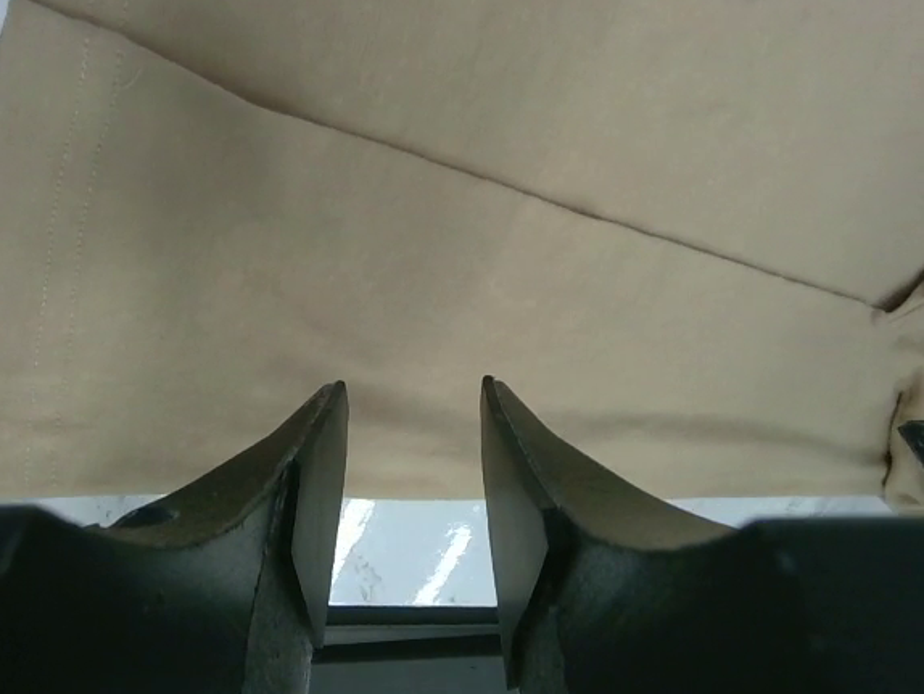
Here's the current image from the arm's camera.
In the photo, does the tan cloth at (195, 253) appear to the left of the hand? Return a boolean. true
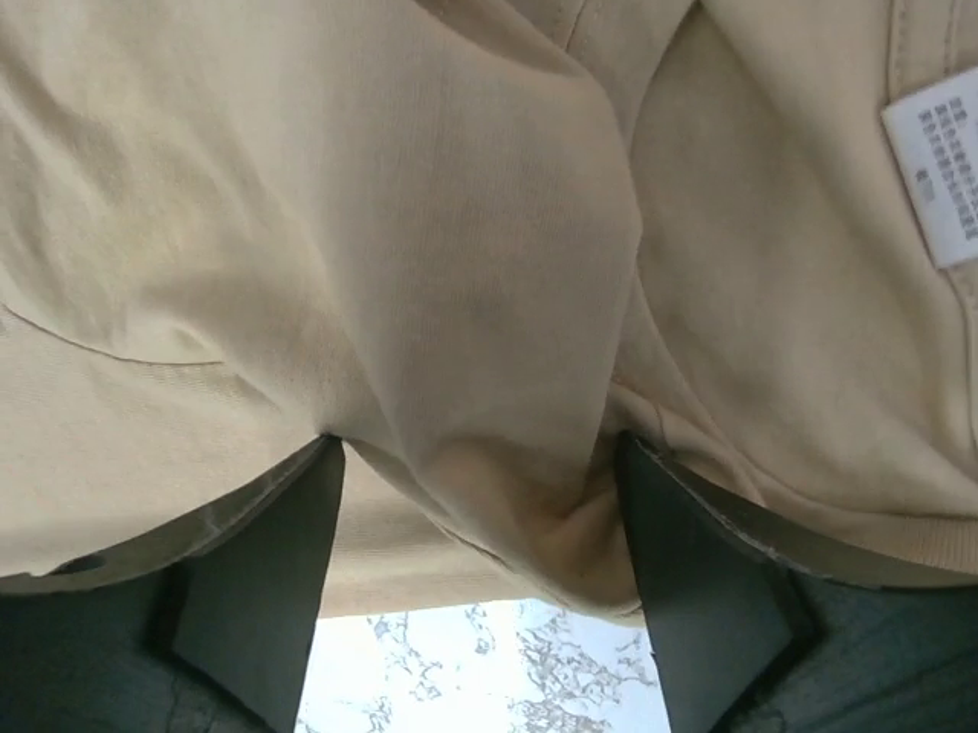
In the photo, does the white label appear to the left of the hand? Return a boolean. false
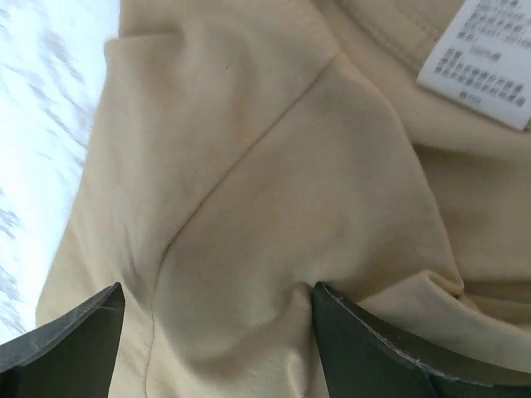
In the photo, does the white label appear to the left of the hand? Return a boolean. false
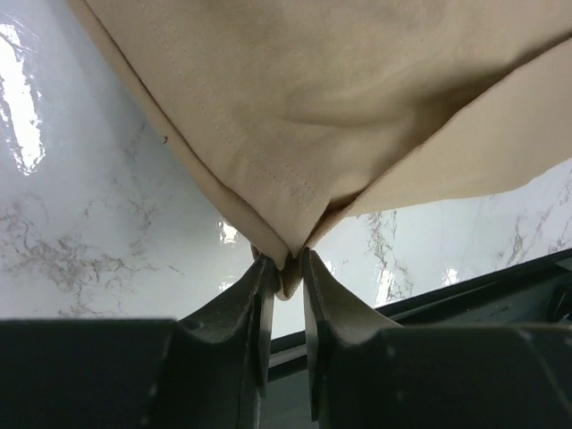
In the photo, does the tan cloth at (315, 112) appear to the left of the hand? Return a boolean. false
